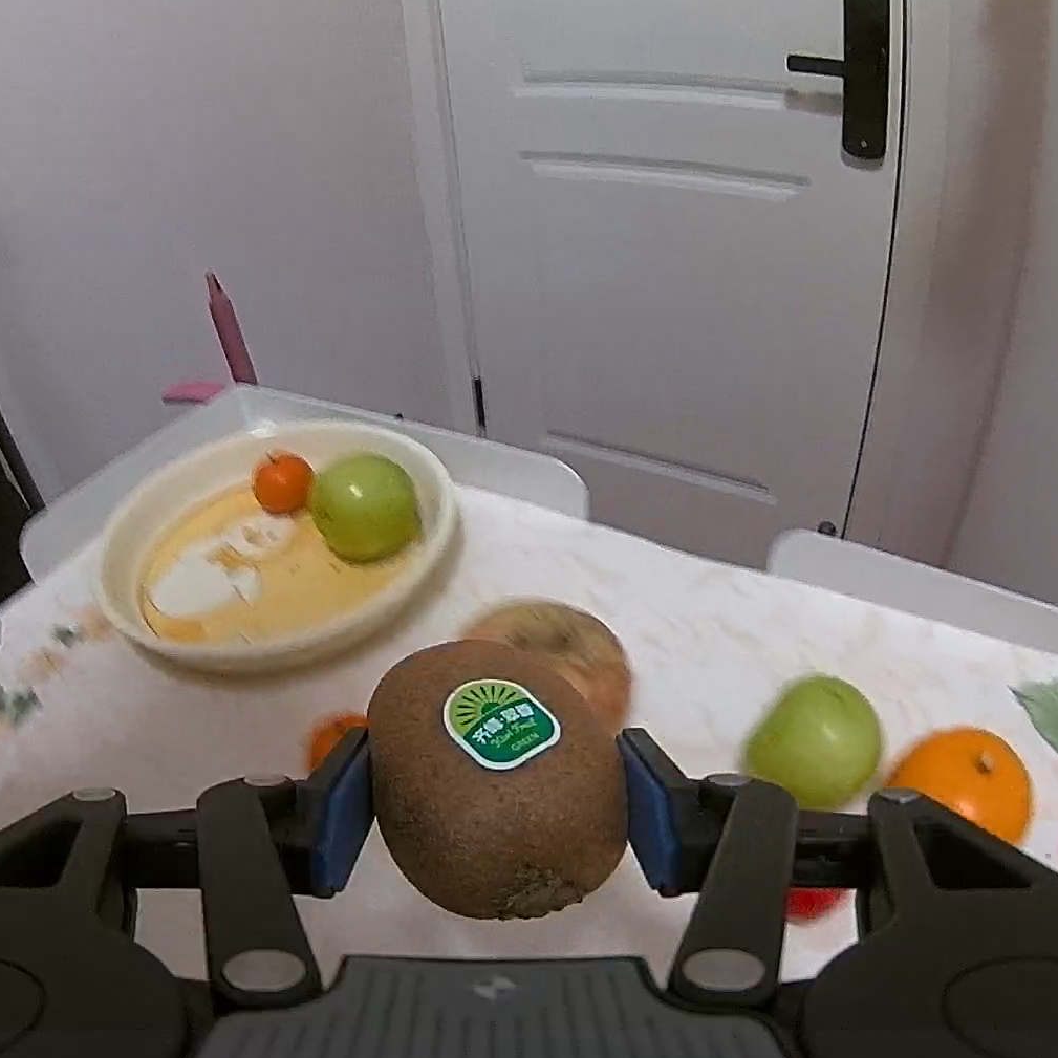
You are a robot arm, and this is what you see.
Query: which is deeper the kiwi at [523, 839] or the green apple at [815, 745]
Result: the green apple
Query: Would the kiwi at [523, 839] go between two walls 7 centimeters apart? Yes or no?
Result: yes
